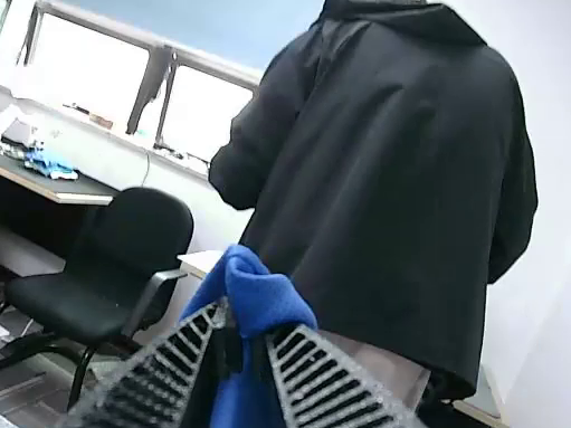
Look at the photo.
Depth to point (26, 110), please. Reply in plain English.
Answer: It's about 7.5 feet away.
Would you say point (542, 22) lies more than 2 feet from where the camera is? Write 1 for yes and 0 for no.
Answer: 1
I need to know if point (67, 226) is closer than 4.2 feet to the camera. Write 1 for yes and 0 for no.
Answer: 0
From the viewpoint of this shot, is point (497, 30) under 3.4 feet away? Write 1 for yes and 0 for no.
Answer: 0
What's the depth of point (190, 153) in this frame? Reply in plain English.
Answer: The depth is 6.9 feet.
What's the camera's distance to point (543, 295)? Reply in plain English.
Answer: I'd say 4.7 feet.
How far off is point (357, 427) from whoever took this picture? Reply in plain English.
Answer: Point (357, 427) sits about 0.3 feet away.
